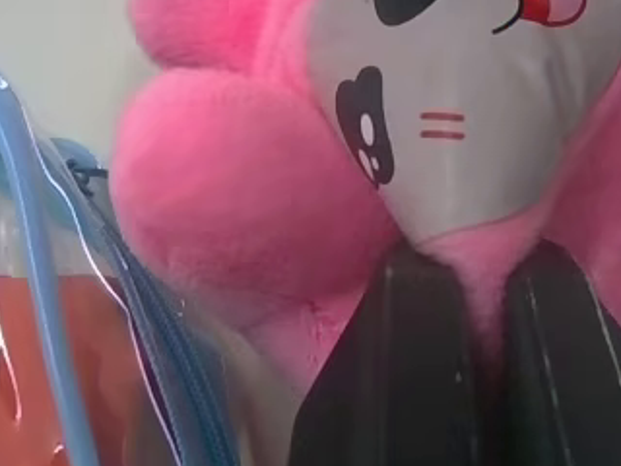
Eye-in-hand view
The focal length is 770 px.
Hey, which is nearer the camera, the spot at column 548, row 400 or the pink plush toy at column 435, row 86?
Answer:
the spot at column 548, row 400
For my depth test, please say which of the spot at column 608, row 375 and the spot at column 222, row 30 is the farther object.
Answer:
the spot at column 222, row 30
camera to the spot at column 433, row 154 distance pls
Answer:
3.4in
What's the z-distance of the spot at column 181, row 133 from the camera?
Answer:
3.7in
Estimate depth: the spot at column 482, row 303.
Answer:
3.1in
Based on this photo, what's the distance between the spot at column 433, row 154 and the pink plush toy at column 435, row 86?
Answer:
0.3in
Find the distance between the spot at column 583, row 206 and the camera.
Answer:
3.6in
